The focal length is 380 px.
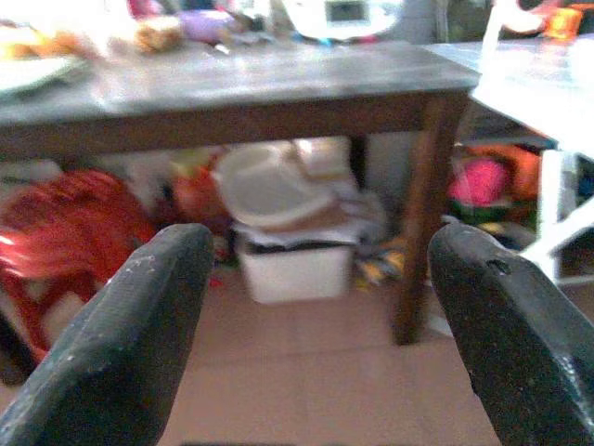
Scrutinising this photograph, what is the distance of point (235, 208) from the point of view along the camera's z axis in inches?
41.71

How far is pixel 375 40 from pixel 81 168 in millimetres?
787

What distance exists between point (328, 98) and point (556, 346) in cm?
56.0

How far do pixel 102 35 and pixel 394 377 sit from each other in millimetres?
1001

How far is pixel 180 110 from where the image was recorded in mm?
560

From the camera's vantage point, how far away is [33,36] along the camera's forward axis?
807 millimetres

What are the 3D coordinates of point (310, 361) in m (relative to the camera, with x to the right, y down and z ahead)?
(0.030, 0.357, 0.965)

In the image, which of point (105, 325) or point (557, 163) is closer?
point (105, 325)

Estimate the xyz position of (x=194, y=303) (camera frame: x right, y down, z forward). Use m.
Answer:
(-0.024, 0.019, 0.086)

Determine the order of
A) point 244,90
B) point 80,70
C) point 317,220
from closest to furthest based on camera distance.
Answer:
point 244,90
point 80,70
point 317,220

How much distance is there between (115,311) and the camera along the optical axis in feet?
0.200

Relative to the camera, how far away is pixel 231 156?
4.007 feet

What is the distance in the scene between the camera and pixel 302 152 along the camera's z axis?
1.212 metres

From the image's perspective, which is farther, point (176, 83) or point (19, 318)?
point (19, 318)

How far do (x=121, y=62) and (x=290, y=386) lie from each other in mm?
819

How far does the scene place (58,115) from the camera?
0.544 m

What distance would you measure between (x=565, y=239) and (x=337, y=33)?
647mm

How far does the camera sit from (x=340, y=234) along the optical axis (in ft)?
3.302

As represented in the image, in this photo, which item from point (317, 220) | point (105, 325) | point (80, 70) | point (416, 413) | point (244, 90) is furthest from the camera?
point (317, 220)

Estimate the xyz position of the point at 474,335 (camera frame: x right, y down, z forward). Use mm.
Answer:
(36, 23, 77)

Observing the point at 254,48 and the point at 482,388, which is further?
the point at 254,48

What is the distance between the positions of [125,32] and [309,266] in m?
0.696

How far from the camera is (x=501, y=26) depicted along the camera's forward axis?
0.860 meters
